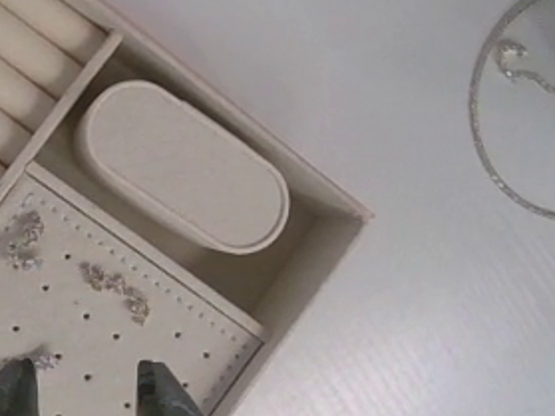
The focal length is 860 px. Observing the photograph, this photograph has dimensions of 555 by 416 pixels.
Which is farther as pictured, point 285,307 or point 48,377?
point 285,307

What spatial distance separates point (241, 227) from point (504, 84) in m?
0.174

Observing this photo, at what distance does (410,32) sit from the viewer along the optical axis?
38.6 cm

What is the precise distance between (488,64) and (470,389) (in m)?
0.142

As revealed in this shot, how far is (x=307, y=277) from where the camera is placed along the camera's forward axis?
0.955 ft

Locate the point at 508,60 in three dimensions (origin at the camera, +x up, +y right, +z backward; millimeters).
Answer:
(62, 95, -400)

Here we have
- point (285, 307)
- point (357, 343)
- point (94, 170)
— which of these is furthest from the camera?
point (357, 343)

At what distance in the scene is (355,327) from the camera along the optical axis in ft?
1.253

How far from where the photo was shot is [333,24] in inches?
14.77

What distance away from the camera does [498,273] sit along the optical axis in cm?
40.3

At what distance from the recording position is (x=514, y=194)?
40.4 cm

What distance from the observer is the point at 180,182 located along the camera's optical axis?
0.270 m

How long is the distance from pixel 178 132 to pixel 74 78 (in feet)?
0.129

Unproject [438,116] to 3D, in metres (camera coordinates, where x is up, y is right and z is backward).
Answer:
(0.038, 0.066, -0.392)

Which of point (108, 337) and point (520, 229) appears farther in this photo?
point (520, 229)

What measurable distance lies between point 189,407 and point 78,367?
16.1 centimetres

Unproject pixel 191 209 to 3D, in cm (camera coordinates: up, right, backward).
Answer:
(-0.1, -2.8, -27.1)

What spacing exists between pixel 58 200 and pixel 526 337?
0.235 meters

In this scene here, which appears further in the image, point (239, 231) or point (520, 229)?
point (520, 229)

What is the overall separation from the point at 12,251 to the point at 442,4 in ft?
0.725

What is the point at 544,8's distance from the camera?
40.5cm

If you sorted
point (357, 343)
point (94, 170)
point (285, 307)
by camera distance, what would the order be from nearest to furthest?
point (94, 170) → point (285, 307) → point (357, 343)

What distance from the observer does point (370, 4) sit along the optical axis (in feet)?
1.247
